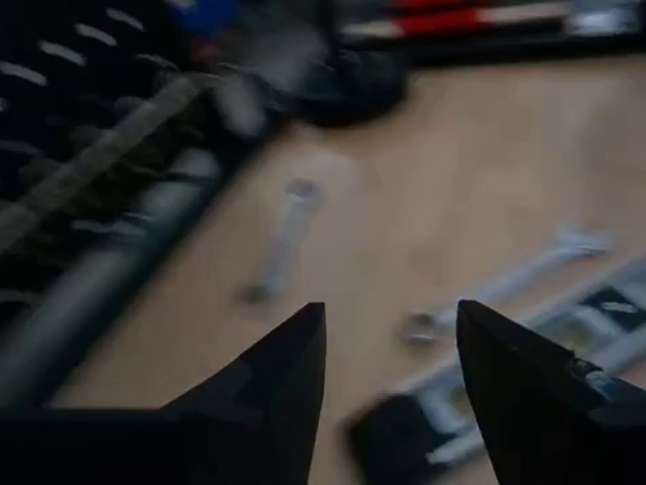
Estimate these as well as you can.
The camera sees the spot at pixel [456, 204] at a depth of 32.0 cm.
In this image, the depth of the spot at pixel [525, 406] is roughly 7.0 cm.
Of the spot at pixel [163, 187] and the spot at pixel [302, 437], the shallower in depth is the spot at pixel [302, 437].
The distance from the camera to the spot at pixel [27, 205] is 28.3 cm.
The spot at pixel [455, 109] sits 42.4 cm from the camera.
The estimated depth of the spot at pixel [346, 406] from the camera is 22.5 cm.
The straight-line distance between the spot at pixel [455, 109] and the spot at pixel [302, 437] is 40.5 cm.
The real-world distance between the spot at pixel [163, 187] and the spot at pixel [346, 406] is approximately 25.4 cm.
